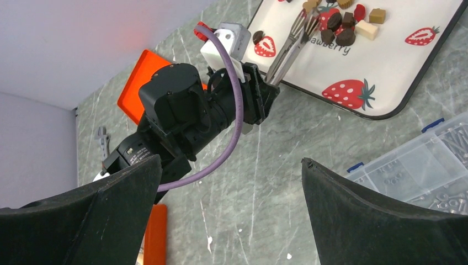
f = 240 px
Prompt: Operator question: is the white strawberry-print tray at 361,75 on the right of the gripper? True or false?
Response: True

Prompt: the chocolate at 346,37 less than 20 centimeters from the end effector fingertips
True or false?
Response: False

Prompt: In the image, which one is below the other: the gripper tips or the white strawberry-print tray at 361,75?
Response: The gripper tips

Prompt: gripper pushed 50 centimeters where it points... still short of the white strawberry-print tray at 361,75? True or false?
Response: False

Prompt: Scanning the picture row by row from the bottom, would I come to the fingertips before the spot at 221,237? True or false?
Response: False

